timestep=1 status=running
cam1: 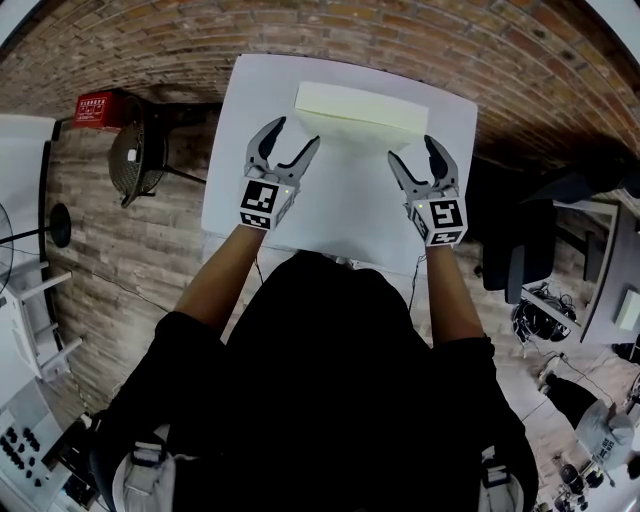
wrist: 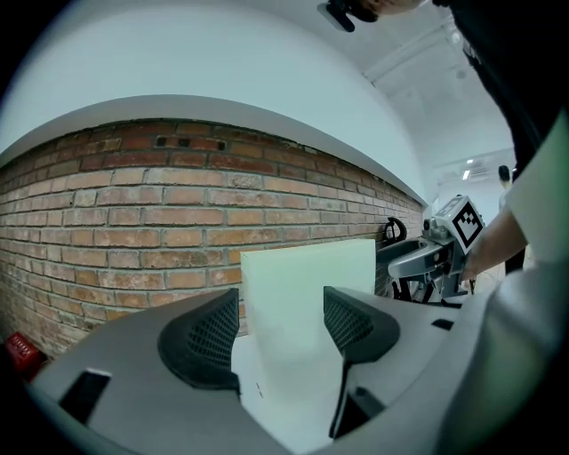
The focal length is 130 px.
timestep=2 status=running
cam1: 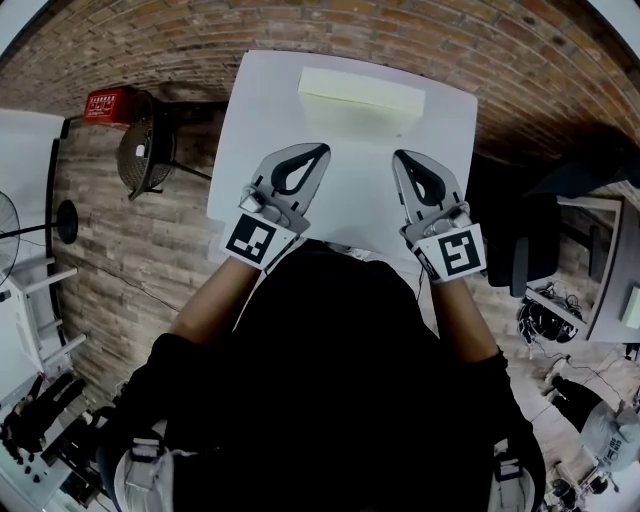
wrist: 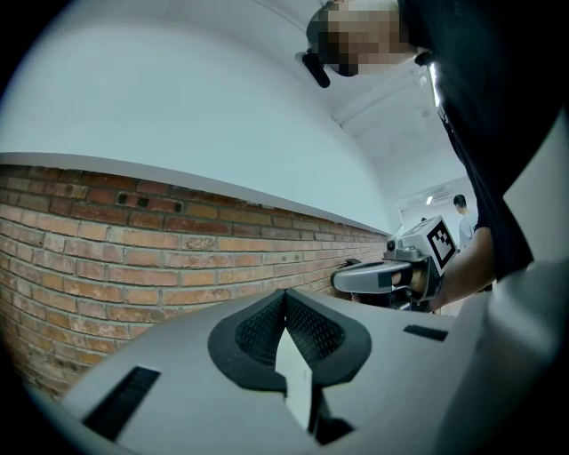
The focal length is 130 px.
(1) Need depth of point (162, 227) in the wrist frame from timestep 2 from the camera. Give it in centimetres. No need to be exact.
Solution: Looks like 34 cm.
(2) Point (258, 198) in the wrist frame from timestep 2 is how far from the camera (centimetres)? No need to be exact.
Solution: Approximately 50 cm.
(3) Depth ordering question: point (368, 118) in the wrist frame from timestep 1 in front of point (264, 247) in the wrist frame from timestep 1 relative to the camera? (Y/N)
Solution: N
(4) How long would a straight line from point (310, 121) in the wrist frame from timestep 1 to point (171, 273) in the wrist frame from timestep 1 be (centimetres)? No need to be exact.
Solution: They're about 63 cm apart.
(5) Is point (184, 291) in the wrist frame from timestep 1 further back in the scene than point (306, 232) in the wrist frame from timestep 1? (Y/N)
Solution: N
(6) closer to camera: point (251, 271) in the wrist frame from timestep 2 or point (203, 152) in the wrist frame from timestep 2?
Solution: Point (203, 152) in the wrist frame from timestep 2 is nearer the lens.
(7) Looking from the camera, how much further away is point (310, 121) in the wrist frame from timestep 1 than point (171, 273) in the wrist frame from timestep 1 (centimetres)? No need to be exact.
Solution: It's 8 cm deeper.
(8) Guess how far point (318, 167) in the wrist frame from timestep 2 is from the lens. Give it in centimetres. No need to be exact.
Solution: I'd say 74 cm.
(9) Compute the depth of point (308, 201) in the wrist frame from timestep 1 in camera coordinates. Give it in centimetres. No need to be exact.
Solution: The camera is 52 cm from point (308, 201) in the wrist frame from timestep 1.
